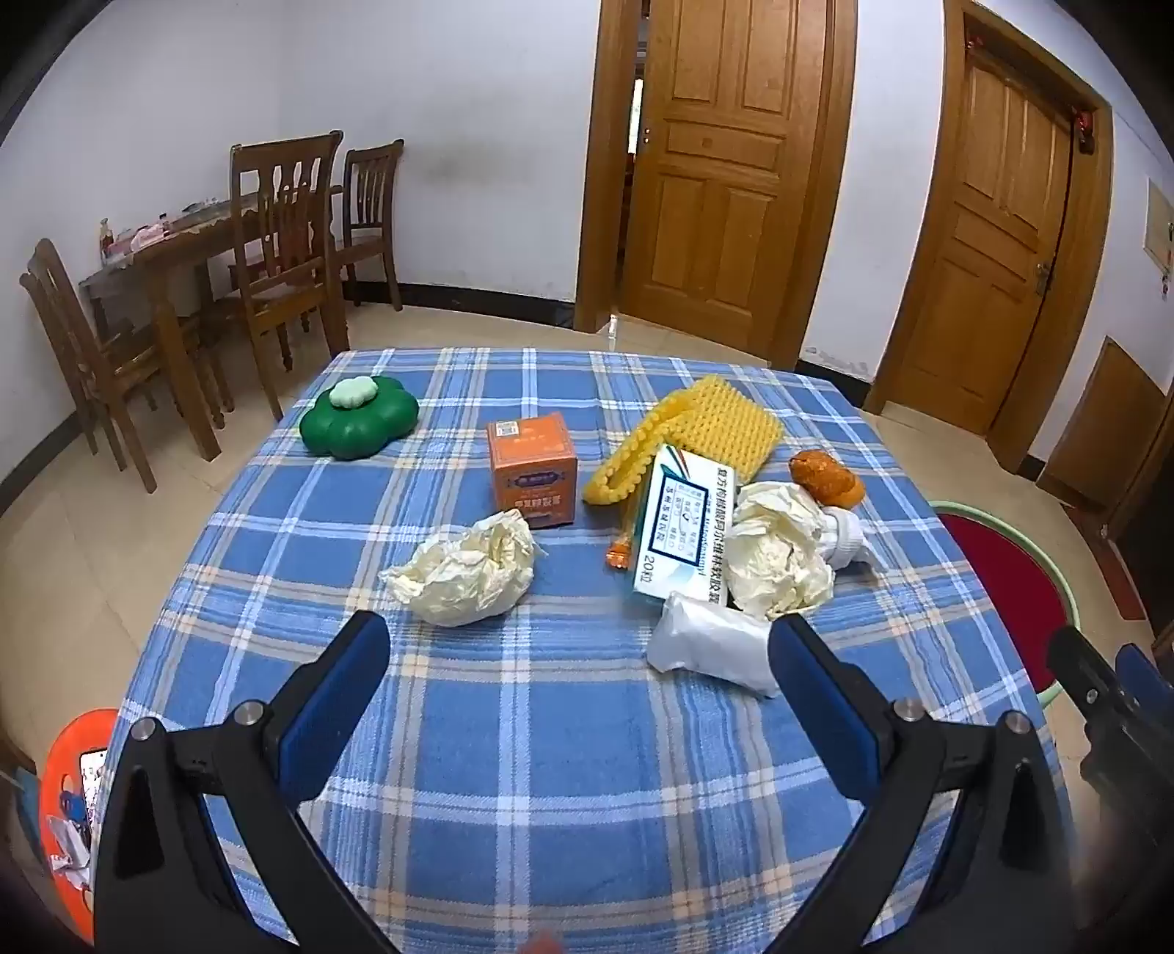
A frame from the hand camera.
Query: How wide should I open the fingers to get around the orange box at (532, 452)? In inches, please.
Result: 1.8 inches
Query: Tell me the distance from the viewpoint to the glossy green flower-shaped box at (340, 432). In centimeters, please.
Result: 28.6 centimeters
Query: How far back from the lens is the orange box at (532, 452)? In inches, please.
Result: 9.3 inches
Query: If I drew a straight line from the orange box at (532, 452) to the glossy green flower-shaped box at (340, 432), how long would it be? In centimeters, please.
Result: 15.5 centimeters
